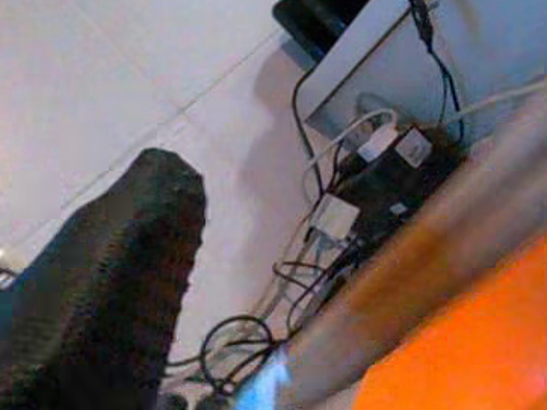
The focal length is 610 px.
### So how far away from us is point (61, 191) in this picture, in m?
0.784 metres

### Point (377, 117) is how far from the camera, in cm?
75.5 centimetres

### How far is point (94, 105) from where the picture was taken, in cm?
81.2 centimetres

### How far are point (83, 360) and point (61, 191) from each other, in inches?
29.8 inches

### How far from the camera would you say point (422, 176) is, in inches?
25.7 inches

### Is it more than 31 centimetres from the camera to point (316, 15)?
yes

